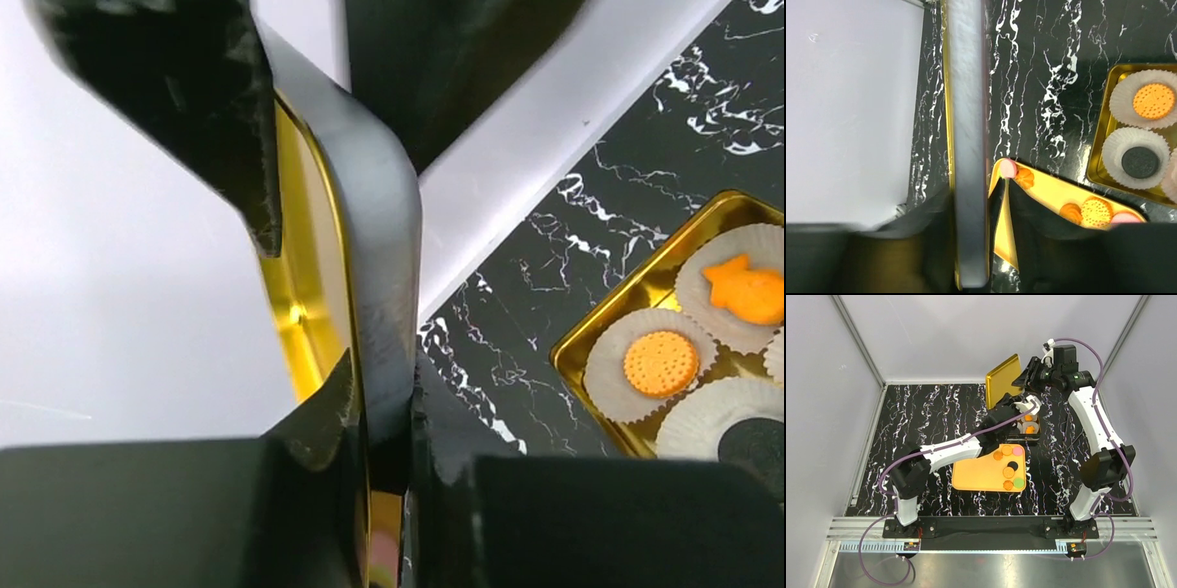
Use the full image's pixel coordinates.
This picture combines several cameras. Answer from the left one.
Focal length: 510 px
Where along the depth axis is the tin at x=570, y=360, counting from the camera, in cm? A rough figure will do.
Approximately 38 centimeters.
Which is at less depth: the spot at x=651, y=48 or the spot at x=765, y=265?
The spot at x=765, y=265 is closest.
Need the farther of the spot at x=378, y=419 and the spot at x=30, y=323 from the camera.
The spot at x=30, y=323 is deeper.
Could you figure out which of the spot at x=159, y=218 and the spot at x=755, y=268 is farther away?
That would be the spot at x=159, y=218.
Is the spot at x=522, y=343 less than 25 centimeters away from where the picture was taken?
no
